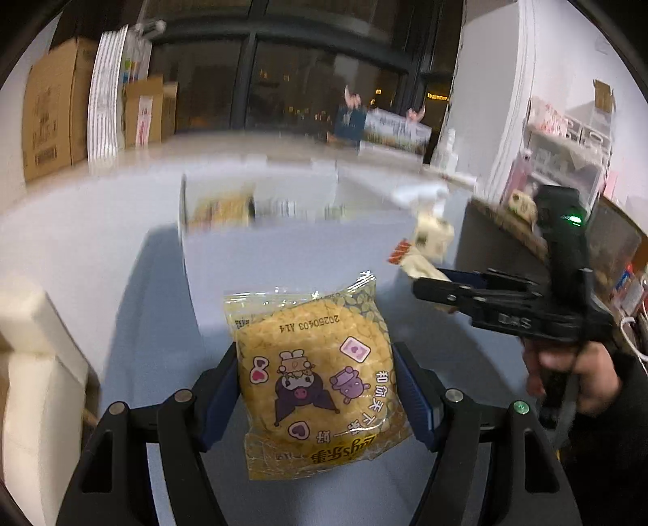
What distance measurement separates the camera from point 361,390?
9.9cm

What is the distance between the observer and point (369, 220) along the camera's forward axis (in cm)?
26.9

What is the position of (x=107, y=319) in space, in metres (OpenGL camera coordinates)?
(-0.565, -0.104, -0.476)

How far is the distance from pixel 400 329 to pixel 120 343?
1.121ft

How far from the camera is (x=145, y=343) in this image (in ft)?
0.712

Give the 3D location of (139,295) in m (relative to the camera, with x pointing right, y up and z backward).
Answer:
(-0.239, -0.021, -0.267)

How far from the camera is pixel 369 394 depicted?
0.321ft

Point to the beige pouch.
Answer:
(417, 263)

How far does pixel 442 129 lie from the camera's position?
2.501 ft

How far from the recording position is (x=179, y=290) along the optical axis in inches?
11.44

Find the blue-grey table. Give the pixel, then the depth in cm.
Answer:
(134, 324), 23.1 cm

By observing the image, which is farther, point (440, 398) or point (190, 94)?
point (190, 94)

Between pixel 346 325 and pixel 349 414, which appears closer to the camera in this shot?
pixel 349 414

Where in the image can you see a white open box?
(259, 211)

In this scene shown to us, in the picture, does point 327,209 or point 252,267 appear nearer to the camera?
point 252,267

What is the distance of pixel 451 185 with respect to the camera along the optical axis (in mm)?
629

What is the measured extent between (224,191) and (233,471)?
0.375 metres

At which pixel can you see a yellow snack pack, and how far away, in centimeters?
(316,380), 10.0 centimeters

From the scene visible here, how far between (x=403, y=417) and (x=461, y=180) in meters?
0.835

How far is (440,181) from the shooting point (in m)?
0.616

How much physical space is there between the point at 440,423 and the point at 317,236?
208 mm

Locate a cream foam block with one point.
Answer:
[37,364]
